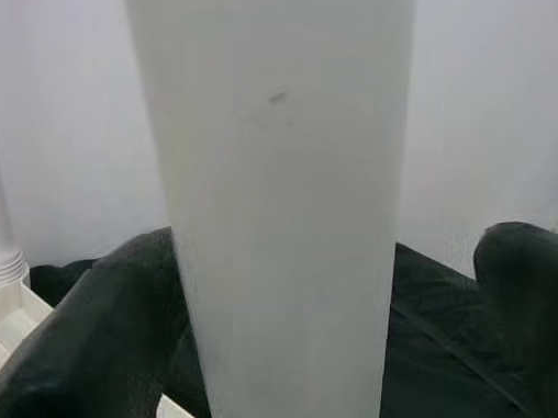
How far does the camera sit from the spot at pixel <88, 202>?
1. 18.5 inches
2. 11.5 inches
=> 1.
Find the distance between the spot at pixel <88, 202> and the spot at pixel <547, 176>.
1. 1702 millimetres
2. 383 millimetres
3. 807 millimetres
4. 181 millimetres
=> 3.
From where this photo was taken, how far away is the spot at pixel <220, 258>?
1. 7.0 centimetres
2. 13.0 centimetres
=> 1.
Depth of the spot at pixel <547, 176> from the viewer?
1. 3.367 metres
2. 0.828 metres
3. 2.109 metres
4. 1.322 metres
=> 2.
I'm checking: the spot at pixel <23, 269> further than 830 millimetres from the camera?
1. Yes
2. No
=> 2.
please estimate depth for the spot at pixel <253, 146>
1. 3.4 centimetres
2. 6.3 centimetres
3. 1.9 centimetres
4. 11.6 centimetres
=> 2.
